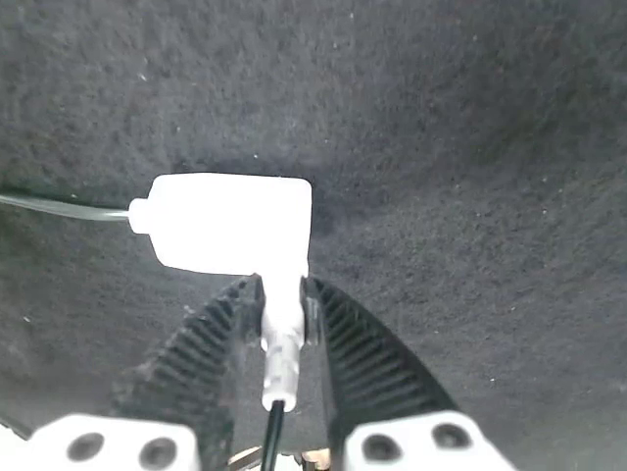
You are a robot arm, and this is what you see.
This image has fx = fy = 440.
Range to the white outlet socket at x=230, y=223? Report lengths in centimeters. About 13.8 cm from the camera.
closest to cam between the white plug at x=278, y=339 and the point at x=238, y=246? Closer: the white plug at x=278, y=339
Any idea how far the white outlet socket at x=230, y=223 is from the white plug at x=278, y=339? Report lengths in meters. 0.040 m or so.
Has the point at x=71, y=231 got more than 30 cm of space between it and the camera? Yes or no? no
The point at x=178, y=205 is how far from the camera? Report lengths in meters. The point at x=178, y=205 sits about 0.139 m away.
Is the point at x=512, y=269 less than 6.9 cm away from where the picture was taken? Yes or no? no
